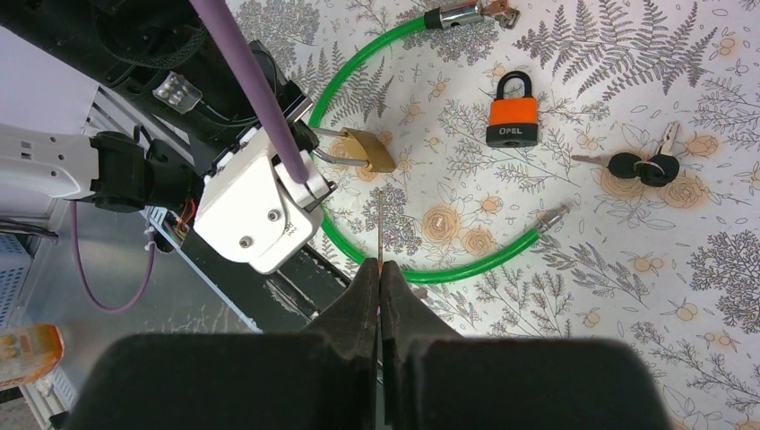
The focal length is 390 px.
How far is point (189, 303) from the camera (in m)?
0.546
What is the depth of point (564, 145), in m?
0.354
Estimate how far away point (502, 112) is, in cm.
35.9
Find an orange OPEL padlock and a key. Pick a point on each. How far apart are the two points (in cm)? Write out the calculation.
Orange OPEL padlock: at (513, 123), depth ~ 35.2 cm
Key: at (621, 165), depth ~ 32.7 cm
Gap in the image plane ~ 9.4 cm
Depth gap = 35.2 - 32.7 = 2.5 cm
Straight-line distance = sqrt(gap in the image plane**2 + depth gap**2) = sqrt(9.4**2 + 2.5**2) = 9.7 cm
